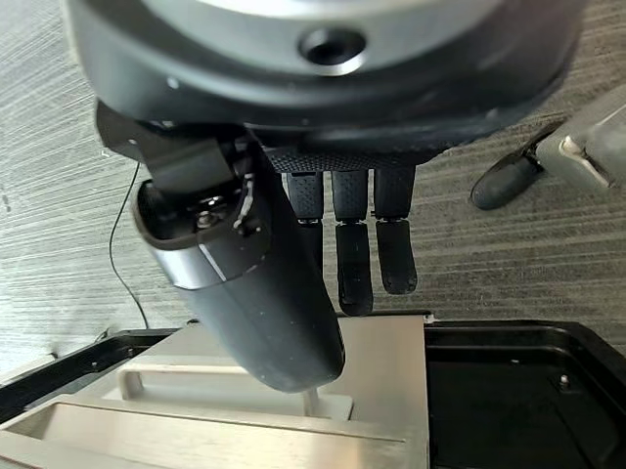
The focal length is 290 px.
The camera sees the surface at (387, 271) at a depth of 143 mm.
Of the surface at (280, 186) and the surface at (32, 238), the one sitting further away is the surface at (32, 238).
From the lens, the surface at (469, 279) is about 621 mm away.
The camera sees the surface at (245, 184) at a depth of 65 mm.
Along the camera's viewing axis, the surface at (553, 219) is 558 mm out.
